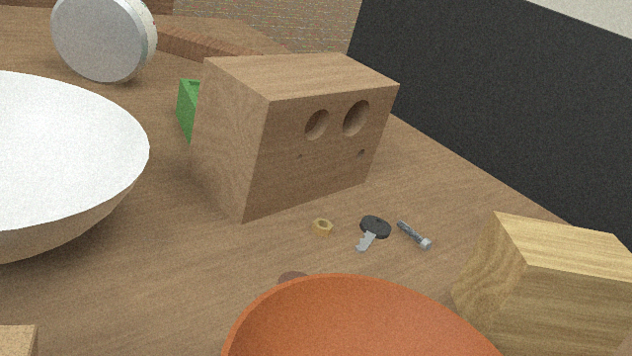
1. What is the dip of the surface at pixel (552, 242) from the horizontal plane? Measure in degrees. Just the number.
0
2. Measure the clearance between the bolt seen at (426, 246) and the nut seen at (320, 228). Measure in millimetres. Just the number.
56
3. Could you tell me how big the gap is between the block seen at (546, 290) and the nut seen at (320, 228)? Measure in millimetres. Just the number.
89
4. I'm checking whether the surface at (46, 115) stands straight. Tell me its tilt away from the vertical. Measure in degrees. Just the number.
31
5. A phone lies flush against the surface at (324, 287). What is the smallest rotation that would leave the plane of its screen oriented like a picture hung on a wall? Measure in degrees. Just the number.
34
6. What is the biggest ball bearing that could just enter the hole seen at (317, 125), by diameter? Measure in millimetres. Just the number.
23
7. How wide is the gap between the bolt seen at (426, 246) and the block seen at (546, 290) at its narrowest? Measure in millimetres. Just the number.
39
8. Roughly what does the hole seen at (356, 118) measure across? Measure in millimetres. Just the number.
29
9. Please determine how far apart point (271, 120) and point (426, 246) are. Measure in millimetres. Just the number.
147
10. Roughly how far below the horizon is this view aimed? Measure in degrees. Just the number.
29
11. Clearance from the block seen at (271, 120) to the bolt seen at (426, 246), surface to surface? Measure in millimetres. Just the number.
55
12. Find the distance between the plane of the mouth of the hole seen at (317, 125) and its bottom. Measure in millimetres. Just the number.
9
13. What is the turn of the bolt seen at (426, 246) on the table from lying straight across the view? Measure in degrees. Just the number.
51
